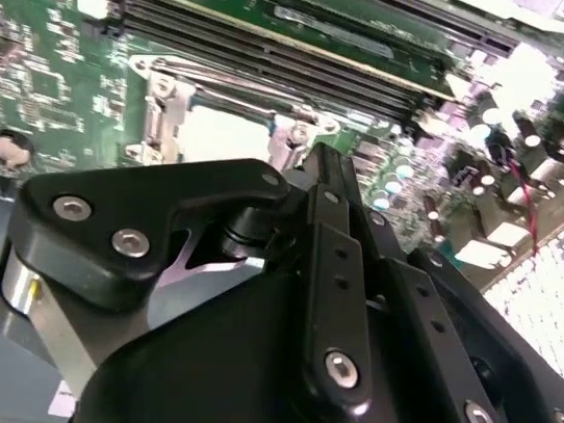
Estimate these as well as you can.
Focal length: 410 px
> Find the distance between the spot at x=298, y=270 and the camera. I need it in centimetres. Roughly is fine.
9 cm or so.
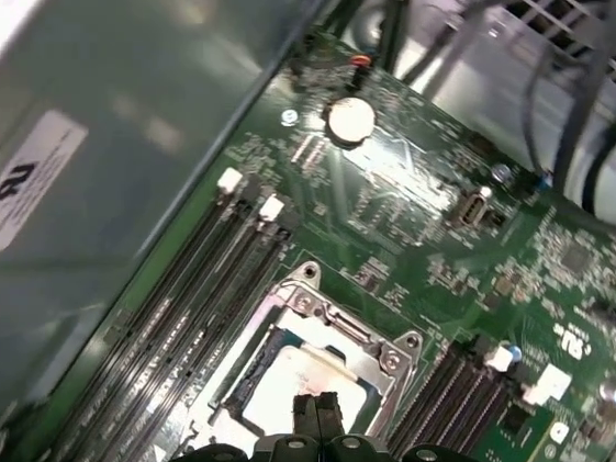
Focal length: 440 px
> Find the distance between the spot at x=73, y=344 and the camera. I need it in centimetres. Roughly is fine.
18 cm or so.
